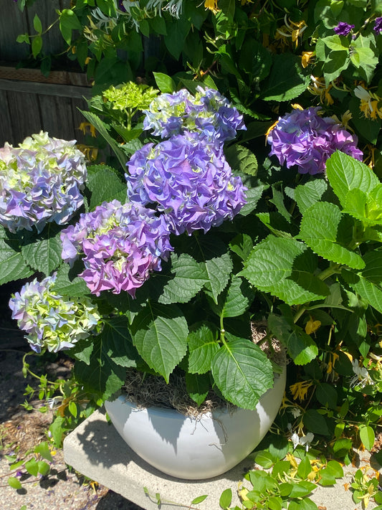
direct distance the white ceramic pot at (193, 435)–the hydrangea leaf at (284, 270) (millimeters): 345
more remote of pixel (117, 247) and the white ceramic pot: white ceramic pot
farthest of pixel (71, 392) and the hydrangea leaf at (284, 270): pixel (71, 392)
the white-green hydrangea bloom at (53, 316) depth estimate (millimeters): 1198
